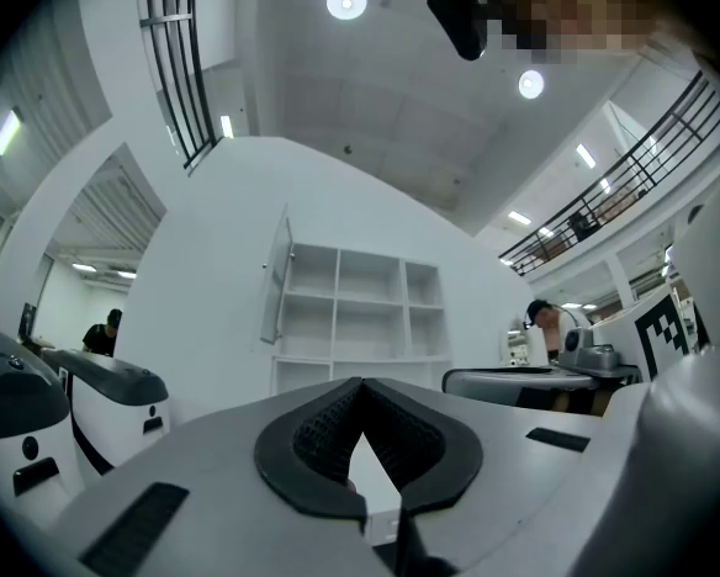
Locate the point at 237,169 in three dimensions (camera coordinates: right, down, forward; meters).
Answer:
(-1.215, -1.186, 1.461)

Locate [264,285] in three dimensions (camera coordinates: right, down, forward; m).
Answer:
(-0.339, -0.011, 0.618)

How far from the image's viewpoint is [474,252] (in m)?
1.798

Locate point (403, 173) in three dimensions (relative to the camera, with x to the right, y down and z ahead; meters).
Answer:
(1.056, -2.769, 3.998)

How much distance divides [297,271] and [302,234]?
31.3 centimetres

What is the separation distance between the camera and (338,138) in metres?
3.247

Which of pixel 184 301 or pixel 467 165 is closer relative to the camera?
pixel 184 301

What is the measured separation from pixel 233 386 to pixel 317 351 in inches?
20.13

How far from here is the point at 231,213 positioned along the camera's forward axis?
1.245 m

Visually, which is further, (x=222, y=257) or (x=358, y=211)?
(x=358, y=211)

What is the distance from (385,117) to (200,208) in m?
3.705

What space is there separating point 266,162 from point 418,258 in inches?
71.03

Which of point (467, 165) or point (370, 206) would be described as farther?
point (467, 165)

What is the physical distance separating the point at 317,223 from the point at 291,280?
532 millimetres

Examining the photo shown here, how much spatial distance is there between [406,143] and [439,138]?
75.1 cm

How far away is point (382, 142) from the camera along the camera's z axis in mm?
3362

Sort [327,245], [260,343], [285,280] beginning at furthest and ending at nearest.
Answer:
[327,245], [285,280], [260,343]

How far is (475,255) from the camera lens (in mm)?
1778

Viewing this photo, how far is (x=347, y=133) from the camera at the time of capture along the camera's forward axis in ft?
10.400

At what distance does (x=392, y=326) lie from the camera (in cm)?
116.6

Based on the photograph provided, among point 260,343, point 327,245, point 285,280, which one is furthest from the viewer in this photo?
point 327,245

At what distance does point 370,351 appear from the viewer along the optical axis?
113.3 cm

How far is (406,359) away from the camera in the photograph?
0.939m
